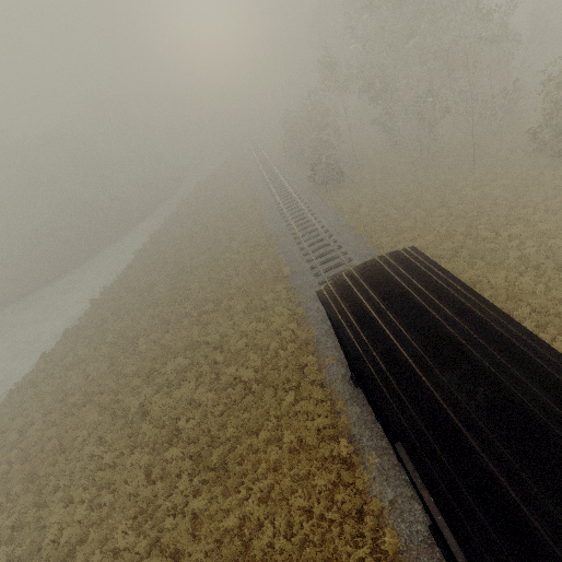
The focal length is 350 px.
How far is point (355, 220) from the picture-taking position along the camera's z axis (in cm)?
2571

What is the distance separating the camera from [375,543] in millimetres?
9754

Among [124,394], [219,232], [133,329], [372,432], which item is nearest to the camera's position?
[372,432]

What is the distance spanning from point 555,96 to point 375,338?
70.5 feet

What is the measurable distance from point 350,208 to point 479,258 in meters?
12.3

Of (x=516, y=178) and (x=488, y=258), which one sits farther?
(x=516, y=178)

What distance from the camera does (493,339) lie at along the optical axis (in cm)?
687

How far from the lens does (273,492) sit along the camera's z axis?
39.7 ft

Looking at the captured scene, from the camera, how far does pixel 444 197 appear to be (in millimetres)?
23646

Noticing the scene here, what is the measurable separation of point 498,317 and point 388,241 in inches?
580

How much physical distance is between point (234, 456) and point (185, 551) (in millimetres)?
3081

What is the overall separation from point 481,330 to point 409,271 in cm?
290

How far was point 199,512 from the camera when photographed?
41.2ft

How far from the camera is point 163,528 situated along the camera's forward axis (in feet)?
42.0

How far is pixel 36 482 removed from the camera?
16.4 metres

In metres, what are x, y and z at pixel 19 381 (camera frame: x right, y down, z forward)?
(-18.55, 7.08, 26.69)

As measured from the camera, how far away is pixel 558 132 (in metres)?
20.4

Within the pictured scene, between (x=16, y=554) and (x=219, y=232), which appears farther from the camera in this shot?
(x=219, y=232)

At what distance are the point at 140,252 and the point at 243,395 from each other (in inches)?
1093

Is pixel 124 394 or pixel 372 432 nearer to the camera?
pixel 372 432

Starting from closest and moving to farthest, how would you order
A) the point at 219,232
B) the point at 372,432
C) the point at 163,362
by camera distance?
the point at 372,432
the point at 163,362
the point at 219,232
